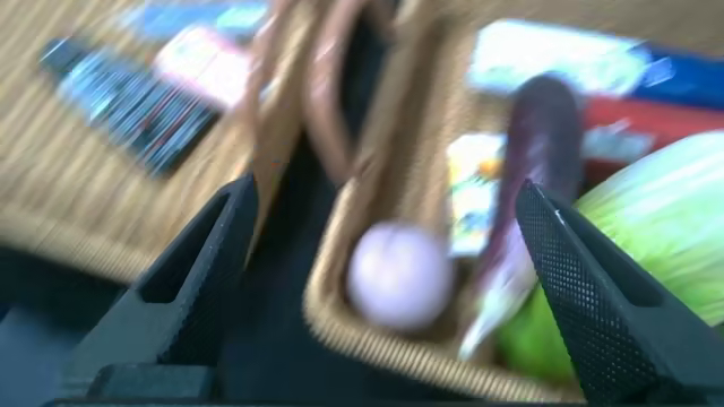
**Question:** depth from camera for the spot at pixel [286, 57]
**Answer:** 0.249 m

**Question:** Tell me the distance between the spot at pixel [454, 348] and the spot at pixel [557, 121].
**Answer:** 0.154 m

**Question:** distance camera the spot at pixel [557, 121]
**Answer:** 0.199 m

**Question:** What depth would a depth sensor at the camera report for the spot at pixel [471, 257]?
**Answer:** 0.222 m

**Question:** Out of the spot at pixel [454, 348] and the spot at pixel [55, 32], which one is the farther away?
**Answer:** The spot at pixel [55, 32]

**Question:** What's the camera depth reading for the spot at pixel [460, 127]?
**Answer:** 0.299 m

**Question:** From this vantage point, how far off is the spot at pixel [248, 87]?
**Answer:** 0.191 m

